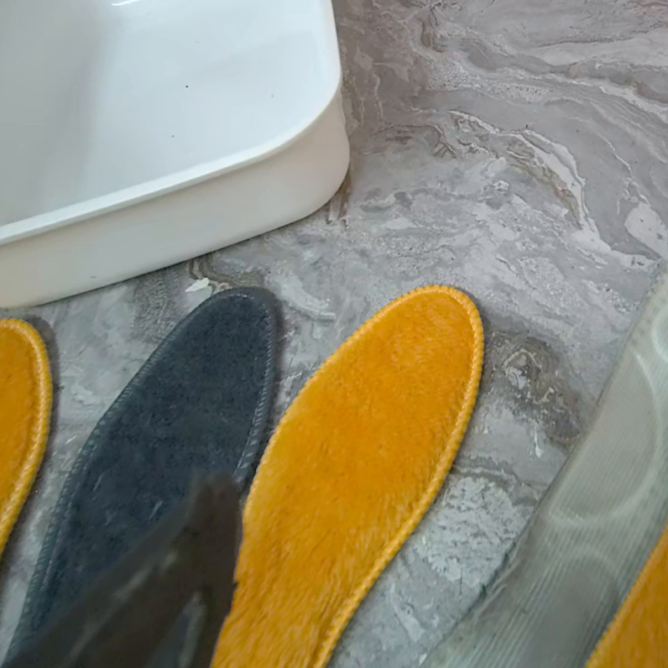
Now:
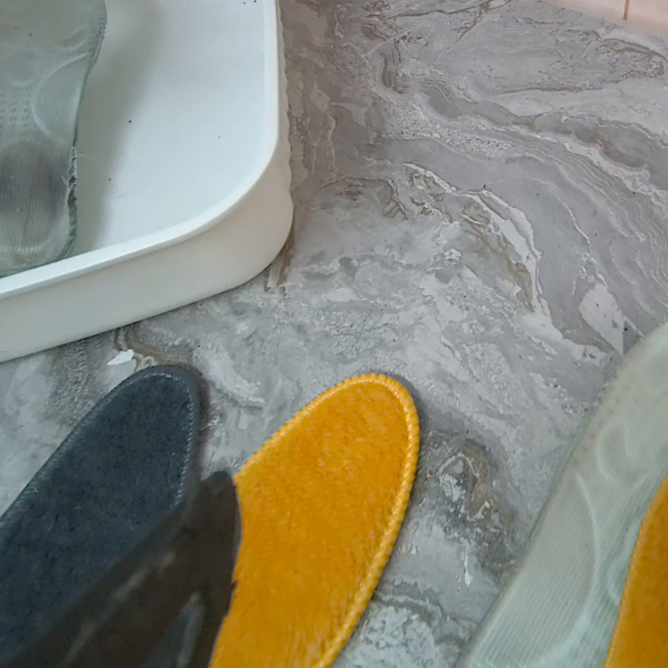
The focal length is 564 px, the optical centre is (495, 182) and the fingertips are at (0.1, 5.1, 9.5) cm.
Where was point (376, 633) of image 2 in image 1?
[457, 499]
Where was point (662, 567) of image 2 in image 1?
out of view
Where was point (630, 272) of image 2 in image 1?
out of view
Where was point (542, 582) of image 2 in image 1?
[608, 448]
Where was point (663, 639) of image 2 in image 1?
out of view
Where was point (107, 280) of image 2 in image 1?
[185, 204]
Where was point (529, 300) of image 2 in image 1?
[577, 220]
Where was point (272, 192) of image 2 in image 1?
[332, 128]
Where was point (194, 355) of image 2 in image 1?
[265, 280]
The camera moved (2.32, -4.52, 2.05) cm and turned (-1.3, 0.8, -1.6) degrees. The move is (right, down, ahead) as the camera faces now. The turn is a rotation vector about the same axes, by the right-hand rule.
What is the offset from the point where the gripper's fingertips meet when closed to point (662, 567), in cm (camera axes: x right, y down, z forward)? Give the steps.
Match in image 1: out of view, so can't triangulate
Estimated depth ≈ 21.3 cm
Right of the camera ≈ 6.3 cm
Down from the camera ≈ 13.6 cm
Offset = (right, down, depth) - fingertips = (6.3, 13.6, 21.3) - (0.1, 5.1, 9.5) = (6.2, 8.5, 11.8) cm
If I closed now, would that point be between the fingertips? no
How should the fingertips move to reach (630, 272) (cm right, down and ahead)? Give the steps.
Match in image 1: out of view, so can't triangulate
Estimated depth ≈ 30.7 cm
Right of the camera ≈ 7.4 cm
Down from the camera ≈ 4.6 cm
Offset = (right, down, depth) - fingertips = (7.4, 4.6, 30.7) - (0.1, 5.1, 9.5) = (7.3, -0.5, 21.2) cm
If I closed now, would that point be between the fingertips? no
